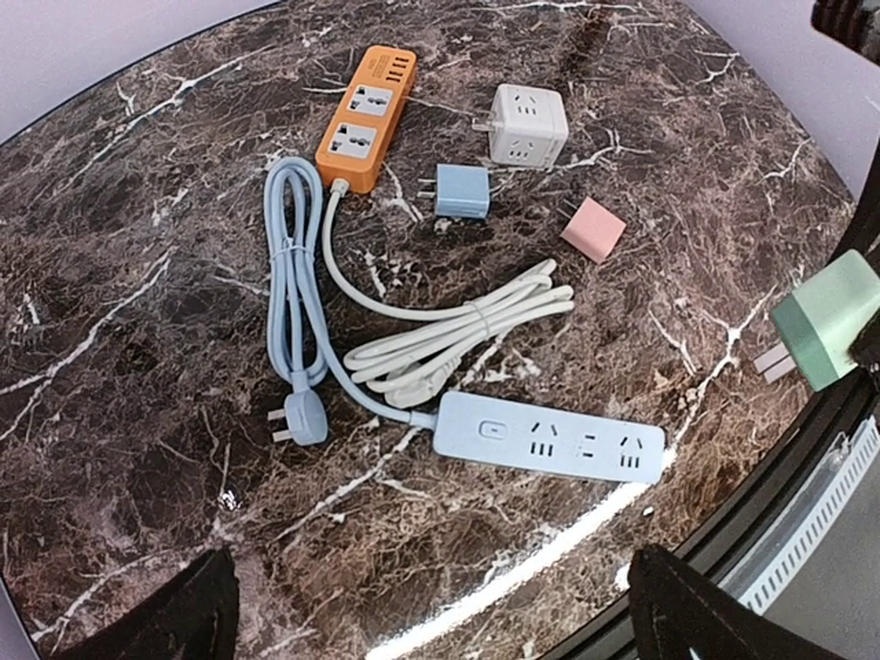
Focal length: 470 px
If a banner gradually covered the image from the top down, which of the pink block seen at [594, 230] or the orange power strip would be hidden first? the orange power strip
Using screen coordinates where y increases downward, is the dy needed to move a cursor from the white cube socket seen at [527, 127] to the green adapter positive or negative? positive
If a portrait-mode effect kept the foreground crisp and blurred the background, which of the orange power strip or the green adapter would end up sharper? the green adapter
To nest the green adapter onto the white cube socket, which horizontal direction must the green adapter move as the camera sees it: left or right? left
If the robot kept only the left half of the image, would the green adapter still be visible? no
Does `assert z(the green adapter) <= z(the pink block seen at [594, 230])` pass, with z the distance along the camera's optical axis? yes
